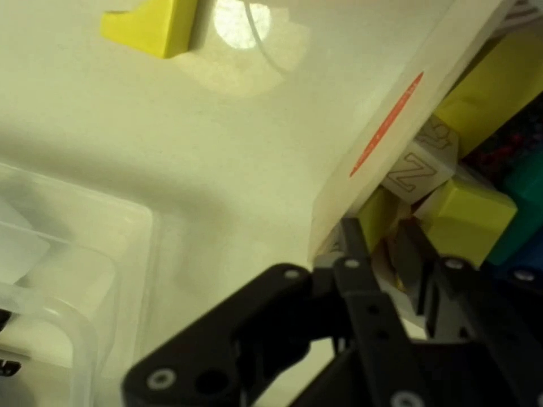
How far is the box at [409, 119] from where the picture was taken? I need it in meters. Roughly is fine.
0.15
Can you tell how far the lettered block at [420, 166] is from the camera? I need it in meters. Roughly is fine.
0.18
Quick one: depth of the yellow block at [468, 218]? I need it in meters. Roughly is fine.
0.17
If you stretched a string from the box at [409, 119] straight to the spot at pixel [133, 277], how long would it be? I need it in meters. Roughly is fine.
0.20
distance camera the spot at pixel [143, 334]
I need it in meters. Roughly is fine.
0.30
